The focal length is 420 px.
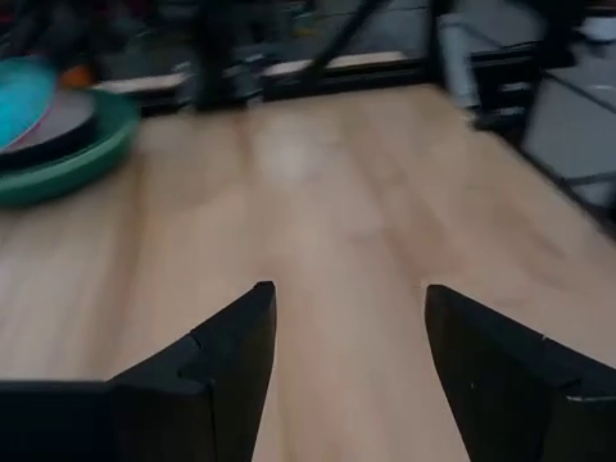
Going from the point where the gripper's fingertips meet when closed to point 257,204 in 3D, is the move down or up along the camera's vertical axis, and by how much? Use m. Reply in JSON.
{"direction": "up", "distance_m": 0.049}

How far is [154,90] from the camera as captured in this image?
704mm

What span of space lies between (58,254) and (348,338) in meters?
0.299

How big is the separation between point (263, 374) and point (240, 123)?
57.5 cm

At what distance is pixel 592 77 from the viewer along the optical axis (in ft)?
9.836

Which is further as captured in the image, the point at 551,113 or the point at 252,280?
the point at 551,113

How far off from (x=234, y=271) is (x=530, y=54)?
26.60 inches

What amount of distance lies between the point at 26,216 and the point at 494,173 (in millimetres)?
535

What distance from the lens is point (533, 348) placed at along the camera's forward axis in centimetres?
6.9

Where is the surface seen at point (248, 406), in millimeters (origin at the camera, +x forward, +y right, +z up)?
(78, -11, -33)

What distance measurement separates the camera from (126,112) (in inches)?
22.07

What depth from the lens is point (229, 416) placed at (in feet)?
0.218

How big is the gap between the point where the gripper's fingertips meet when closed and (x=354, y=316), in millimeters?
228

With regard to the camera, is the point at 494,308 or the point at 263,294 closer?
the point at 263,294

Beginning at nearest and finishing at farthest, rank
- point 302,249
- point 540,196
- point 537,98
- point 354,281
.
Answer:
point 354,281 < point 302,249 < point 540,196 < point 537,98

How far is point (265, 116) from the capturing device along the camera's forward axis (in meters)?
0.642

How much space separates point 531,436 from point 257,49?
711 millimetres

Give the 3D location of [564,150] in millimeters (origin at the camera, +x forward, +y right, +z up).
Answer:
(2167, 1369, 429)

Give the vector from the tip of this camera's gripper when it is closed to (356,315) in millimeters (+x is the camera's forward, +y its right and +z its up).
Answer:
(222, 25, -47)

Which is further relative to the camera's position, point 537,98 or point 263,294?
point 537,98

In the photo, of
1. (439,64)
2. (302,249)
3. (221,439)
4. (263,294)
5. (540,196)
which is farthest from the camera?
(439,64)

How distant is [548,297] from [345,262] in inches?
6.74

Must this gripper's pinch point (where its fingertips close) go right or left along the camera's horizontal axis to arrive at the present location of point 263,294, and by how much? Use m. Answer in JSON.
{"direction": "left", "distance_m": 0.024}

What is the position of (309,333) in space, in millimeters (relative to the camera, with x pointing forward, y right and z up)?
(319, 2, -79)

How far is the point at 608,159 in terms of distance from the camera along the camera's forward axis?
81.78 inches

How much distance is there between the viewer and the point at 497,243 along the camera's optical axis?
387 millimetres

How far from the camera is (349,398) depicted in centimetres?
27.5
